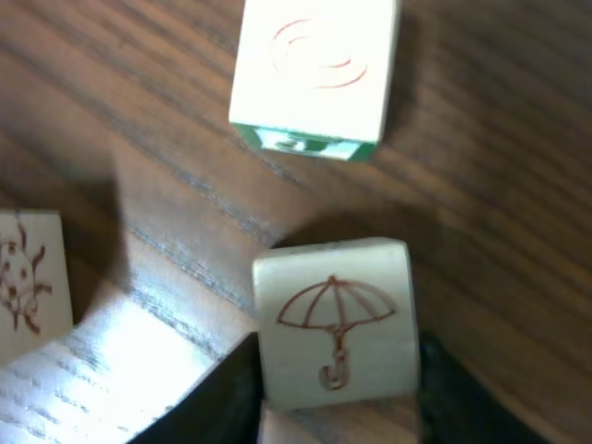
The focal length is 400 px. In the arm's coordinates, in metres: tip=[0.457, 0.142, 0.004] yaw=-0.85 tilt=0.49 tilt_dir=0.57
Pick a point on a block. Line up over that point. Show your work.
Block: pixel (333, 287)
Where the gripper would land: (333, 367)
Gap right in the image ≈ -0.001 m
Gap up in the image ≈ 0.021 m
Image right, in the arm's axes = (cos(yaw), sin(yaw)) = (cos(-0.85), sin(-0.85)) = (0.660, -0.751)
Image up, in the arm's axes = (-sin(yaw), cos(yaw)) = (0.751, 0.660)
Move = gap right × image right + gap up × image up = -0.001 × (0.660, -0.751) + 0.021 × (0.751, 0.660) = (0.015, 0.015) m
Target = tip + move = (0.457, 0.142) + (0.015, 0.015) = (0.472, 0.157) m
Distance to move = √(0.015² + 0.015²) = 0.021 m
Lined up before moving (within 0.02 m)? 0.021 ≥ 0.02, so no
